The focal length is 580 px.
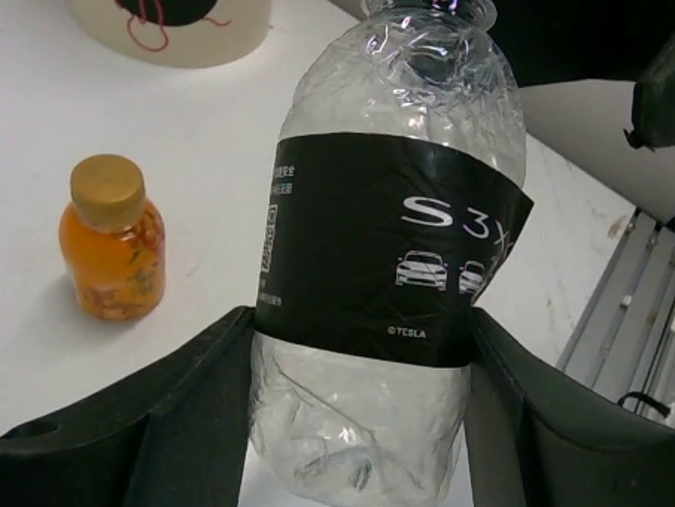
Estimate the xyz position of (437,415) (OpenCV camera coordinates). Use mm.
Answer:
(21, 34, 122)

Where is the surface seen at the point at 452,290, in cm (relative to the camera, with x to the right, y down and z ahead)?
(2.4, 0.7, 11.8)

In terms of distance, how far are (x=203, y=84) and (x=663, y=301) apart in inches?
19.65

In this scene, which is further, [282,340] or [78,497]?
[282,340]

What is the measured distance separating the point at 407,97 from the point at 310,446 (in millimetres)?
74

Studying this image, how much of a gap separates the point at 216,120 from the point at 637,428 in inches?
20.56

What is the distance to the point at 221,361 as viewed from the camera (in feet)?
0.372

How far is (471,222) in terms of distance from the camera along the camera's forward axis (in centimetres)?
11.6

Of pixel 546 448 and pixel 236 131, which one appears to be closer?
pixel 546 448

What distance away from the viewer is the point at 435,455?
0.124 metres

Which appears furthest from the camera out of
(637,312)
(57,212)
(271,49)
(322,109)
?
(271,49)

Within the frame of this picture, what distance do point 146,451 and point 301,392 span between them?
0.048 metres

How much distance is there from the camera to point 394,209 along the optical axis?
113mm

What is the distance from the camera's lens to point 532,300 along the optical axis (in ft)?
1.677

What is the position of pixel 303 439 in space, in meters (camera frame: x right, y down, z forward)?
(-0.007, 0.039, 0.123)

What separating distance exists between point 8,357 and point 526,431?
15.22 inches

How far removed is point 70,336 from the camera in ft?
1.307

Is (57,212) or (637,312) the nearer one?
(57,212)

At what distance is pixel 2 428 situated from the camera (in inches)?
14.00

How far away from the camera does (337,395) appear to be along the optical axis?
0.120 meters

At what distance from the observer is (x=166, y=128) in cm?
52.6

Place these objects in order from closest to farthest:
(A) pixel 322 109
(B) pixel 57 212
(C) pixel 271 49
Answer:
(A) pixel 322 109, (B) pixel 57 212, (C) pixel 271 49

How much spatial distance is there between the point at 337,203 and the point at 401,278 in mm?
20
